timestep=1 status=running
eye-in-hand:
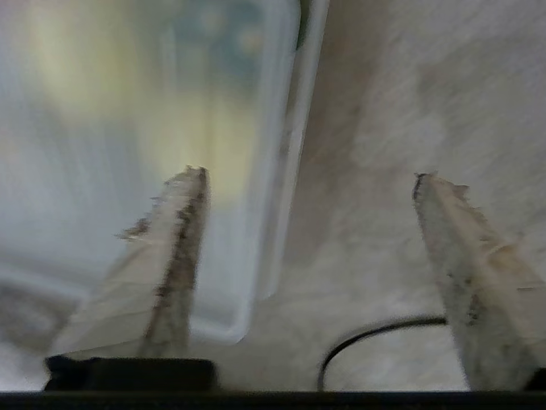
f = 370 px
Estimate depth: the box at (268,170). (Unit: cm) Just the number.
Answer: 24.2
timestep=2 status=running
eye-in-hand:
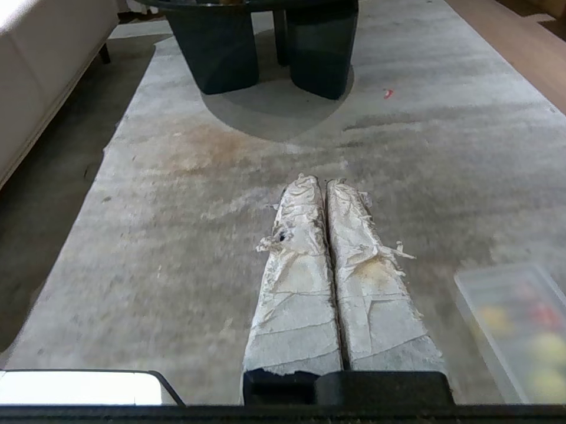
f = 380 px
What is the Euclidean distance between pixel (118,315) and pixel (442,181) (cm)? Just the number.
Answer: 87.7
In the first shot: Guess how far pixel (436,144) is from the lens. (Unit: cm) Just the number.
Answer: 20.3
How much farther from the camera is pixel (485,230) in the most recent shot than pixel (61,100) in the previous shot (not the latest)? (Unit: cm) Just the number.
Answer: 65.3
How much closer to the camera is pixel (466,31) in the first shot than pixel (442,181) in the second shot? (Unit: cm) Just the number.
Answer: 86.3
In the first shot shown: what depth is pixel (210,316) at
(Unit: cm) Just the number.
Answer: 36.1
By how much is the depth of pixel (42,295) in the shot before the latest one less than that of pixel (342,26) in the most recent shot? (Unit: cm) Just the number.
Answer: 73.7
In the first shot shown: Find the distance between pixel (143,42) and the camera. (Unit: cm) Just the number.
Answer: 21.0
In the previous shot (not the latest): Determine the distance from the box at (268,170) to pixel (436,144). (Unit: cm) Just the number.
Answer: 10.3
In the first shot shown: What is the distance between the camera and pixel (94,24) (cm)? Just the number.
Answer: 20.9
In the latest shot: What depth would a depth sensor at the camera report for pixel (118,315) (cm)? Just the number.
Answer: 82.8
